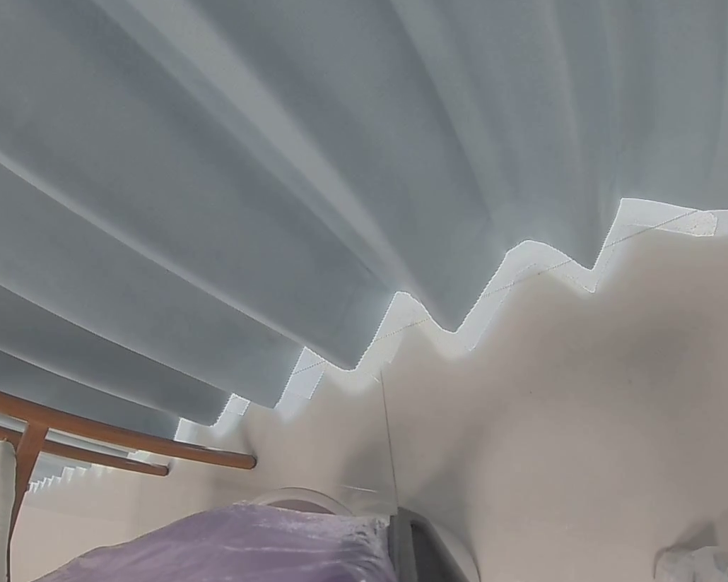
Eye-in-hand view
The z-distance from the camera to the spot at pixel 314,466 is 569 mm.
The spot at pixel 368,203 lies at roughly 345 mm from the camera.
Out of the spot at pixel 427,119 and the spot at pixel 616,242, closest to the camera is the spot at pixel 427,119.
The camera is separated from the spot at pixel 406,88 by 332 mm.
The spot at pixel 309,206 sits 446 mm from the camera.
